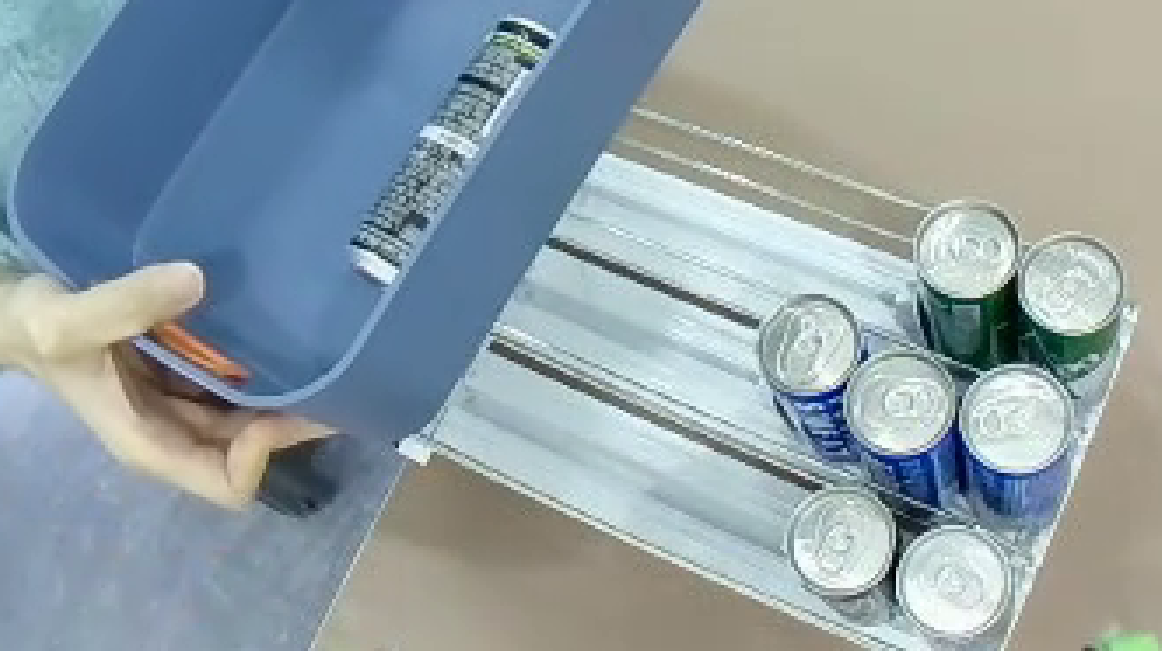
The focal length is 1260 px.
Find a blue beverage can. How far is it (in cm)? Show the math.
Pixel: (904, 390)
Endpoints: (852, 433), (954, 428)
Span in the image = √((954 − 852)² + (433 − 428)²) = 102 px
Real span ≈ 4.6 cm
Depth = focal length × real span / span in the image = 1260 × 4.6 / 102 = 56.8 cm
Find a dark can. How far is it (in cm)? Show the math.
Pixel: (810, 337)
Endpoints: (764, 378), (852, 378)
Span in the image = 852 − 764 = 88 px
Real span ≈ 4.1 cm
Depth = focal length × real span / span in the image = 1260 × 4.1 / 88 = 58.7 cm
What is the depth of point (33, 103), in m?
0.578
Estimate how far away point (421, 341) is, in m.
0.462
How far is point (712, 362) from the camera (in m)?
0.742
